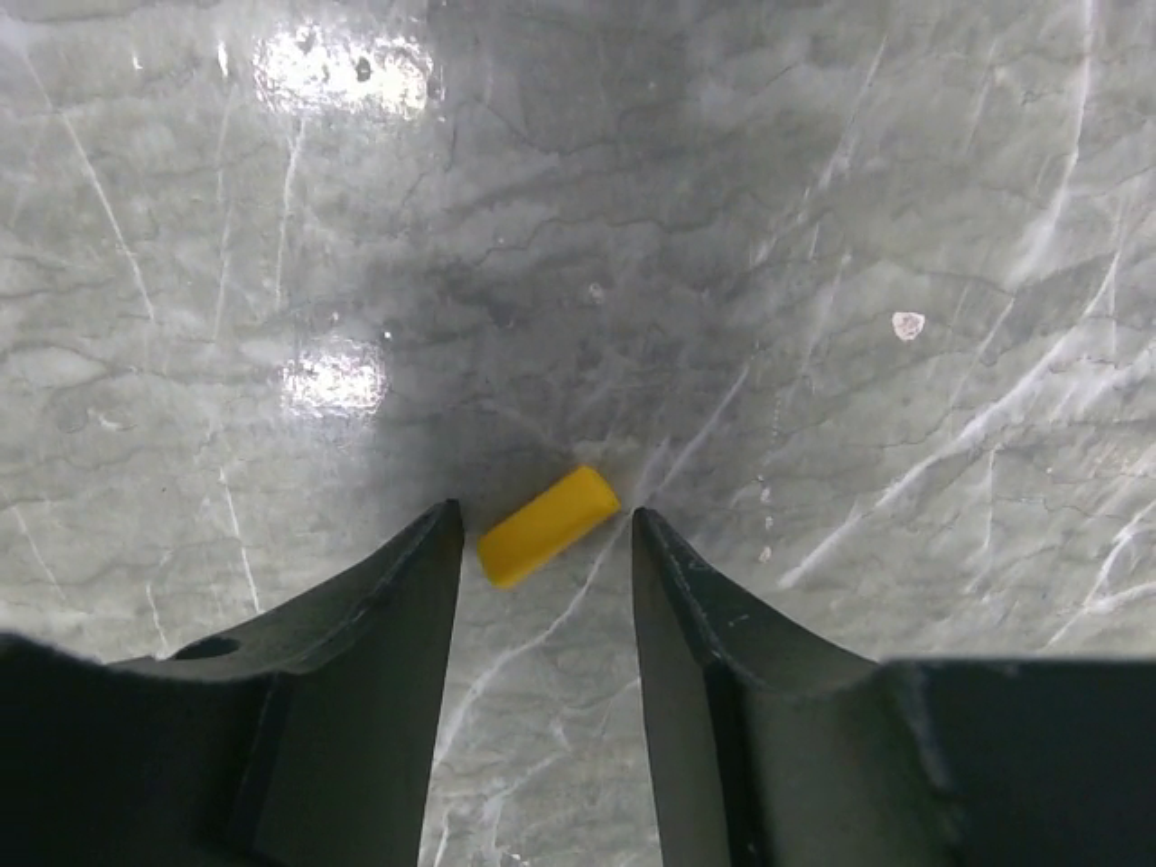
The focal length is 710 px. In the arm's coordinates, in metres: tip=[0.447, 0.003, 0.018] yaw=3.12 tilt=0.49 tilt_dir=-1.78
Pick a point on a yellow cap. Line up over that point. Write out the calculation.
Yellow cap: at (575, 504)
Going straight down, the gripper lands at: (547, 522)
Offset right in the image ≈ 0.005 m
Offset up in the image ≈ 0.004 m
Image right, in the arm's axes = (cos(yaw), sin(yaw)) = (cos(3.12), sin(3.12)) = (-1.000, 0.022)
Image up, in the arm's axes = (-sin(yaw), cos(yaw)) = (-0.022, -1.000)
Move = offset right × image right + offset up × image up = 0.005 × (-1.000, 0.022) + 0.004 × (-0.022, -1.000) = (-0.005, -0.004) m
Target = tip + move = (0.447, 0.003) + (-0.005, -0.004) = (0.442, -0.001) m
Length of the move = √((-0.005)² + (-0.004)²) = 0.006 m
Lined up to begin with (within 0.02 m)? 0.006 < 0.02, so yes
